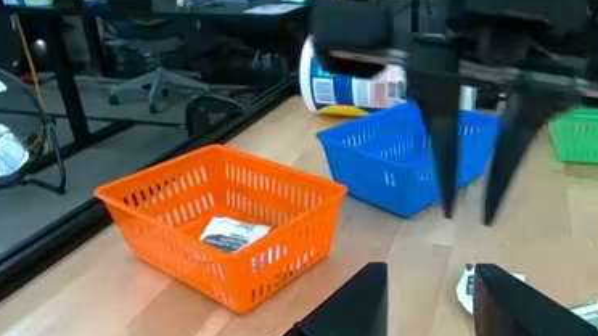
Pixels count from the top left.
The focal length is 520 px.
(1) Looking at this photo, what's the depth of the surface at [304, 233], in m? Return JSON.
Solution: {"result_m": 0.360}
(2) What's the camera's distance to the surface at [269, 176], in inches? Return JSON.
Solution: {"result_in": 17.1}
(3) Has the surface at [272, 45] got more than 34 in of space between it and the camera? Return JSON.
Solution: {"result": true}
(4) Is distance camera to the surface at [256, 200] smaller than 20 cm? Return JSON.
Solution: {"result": false}
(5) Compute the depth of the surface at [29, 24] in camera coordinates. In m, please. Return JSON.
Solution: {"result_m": 2.725}
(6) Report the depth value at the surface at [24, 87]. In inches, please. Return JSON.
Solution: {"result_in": 90.2}
